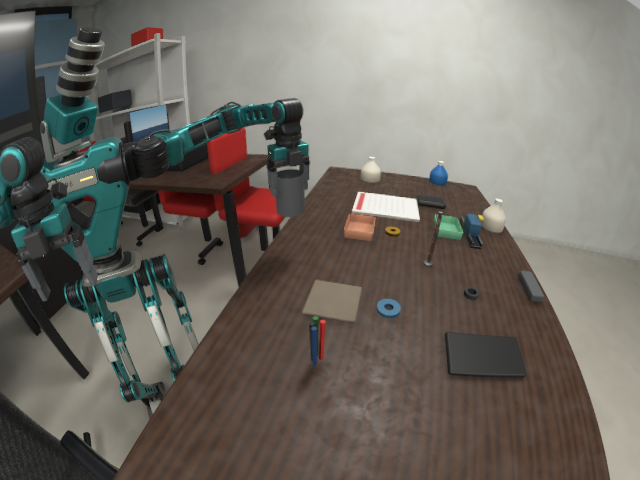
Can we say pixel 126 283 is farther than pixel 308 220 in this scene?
No

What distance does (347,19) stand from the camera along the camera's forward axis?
1.90 m

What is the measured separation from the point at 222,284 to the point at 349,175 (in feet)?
3.68

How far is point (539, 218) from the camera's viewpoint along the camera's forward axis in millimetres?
2317

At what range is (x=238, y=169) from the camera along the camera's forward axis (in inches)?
63.36

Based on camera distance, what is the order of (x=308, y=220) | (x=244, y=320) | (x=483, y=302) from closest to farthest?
(x=244, y=320), (x=483, y=302), (x=308, y=220)

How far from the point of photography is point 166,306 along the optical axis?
5.356 feet

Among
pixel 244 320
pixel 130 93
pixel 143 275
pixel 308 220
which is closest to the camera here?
pixel 244 320

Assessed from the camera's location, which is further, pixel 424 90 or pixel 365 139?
pixel 365 139

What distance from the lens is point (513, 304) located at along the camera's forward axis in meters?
0.66

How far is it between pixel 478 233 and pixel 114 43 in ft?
14.47

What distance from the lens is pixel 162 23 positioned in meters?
2.15

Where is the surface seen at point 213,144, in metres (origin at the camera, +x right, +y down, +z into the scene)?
(-0.608, -0.545, 1.461)

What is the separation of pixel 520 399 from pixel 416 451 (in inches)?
10.28

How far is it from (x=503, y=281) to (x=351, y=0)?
245.6 centimetres

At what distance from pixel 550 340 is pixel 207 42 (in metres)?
3.36

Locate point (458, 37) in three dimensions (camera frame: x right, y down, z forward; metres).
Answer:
(1.177, -1.721, 1.746)

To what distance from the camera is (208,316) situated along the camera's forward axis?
159.1 centimetres

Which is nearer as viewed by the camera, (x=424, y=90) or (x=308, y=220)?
(x=308, y=220)

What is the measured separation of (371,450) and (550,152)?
9.593 feet

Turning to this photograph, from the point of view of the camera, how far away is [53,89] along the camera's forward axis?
1991 millimetres

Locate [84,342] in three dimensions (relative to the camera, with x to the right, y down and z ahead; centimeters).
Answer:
(-150.4, 65.5, 126.3)

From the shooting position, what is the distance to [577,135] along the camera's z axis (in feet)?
5.85
